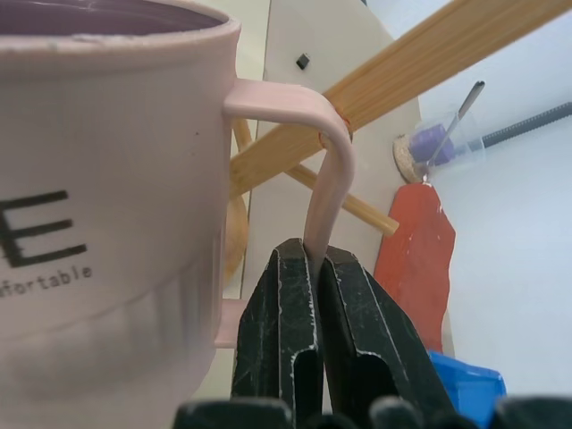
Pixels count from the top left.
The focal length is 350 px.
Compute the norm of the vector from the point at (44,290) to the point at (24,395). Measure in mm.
37mm

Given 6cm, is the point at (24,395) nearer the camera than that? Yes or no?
No

